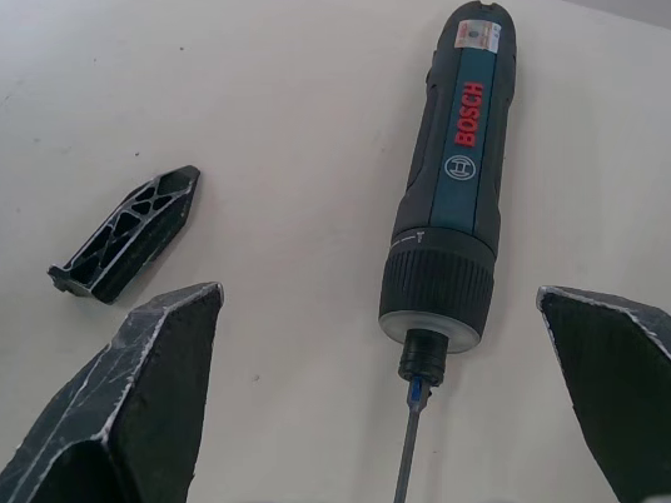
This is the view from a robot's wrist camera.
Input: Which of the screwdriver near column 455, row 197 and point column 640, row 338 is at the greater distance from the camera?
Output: The more distant is the screwdriver near column 455, row 197.
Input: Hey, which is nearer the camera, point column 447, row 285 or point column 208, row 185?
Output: It looks like point column 447, row 285 is nearer.
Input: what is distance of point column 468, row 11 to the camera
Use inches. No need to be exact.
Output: Approximately 9 in.
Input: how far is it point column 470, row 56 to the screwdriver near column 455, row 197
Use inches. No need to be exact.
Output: It comes to 3 in.
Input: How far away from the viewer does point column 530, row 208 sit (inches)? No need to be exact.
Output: 7 in or so.
